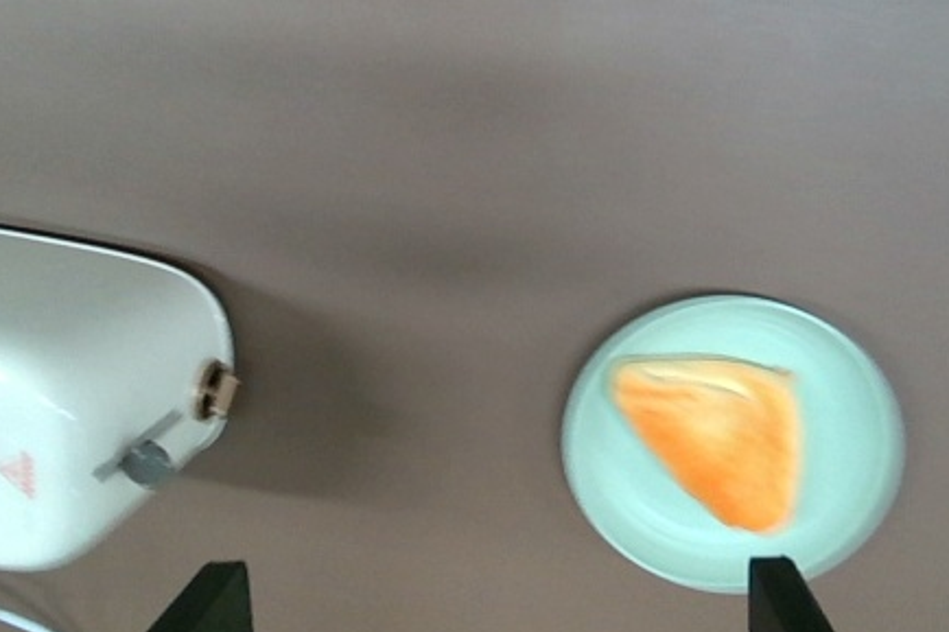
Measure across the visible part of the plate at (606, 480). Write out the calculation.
Real size ≈ 21.2 cm
Edges: (567, 483), (895, 400)
Size in the image = sqrt((895 - 567)^2 + (483 - 400)^2) = 338 px
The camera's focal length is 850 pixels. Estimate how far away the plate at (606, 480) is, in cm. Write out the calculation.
Depth = focal length * real size / size in the image = 850 * 21.2 / 338 = 53.3 cm
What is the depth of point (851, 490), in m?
0.533
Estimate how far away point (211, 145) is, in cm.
52.4
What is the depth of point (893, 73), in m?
0.474
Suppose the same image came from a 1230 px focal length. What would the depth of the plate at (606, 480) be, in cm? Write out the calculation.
Depth = focal length * real size / size in the image = 1230 * 21.2 / 338 = 77.1 cm
